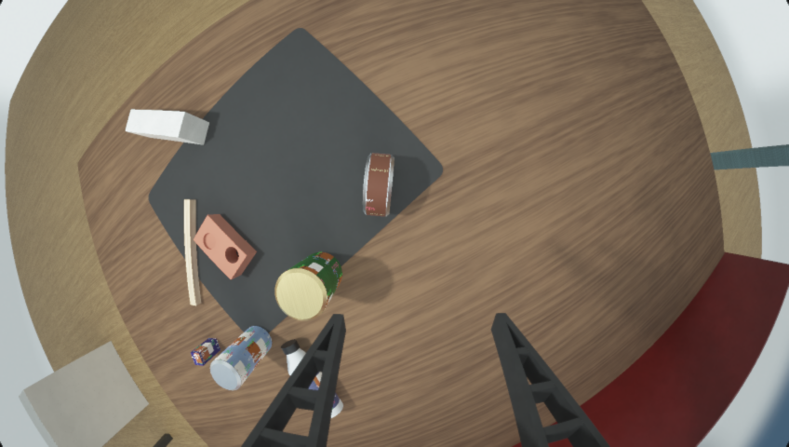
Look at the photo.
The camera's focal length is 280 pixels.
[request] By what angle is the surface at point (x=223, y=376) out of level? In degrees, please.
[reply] 0
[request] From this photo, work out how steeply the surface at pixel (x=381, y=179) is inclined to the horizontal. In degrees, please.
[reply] 6
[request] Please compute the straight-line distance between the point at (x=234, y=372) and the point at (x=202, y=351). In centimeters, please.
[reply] 15
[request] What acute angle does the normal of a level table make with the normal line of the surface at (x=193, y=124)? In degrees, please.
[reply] 90
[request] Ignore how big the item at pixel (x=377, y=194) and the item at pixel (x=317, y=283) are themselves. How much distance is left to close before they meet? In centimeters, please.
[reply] 8
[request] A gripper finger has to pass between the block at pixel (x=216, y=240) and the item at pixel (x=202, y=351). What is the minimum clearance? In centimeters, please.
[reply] 16
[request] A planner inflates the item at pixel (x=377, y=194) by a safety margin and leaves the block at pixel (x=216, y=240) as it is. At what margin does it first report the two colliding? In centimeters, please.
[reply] 20
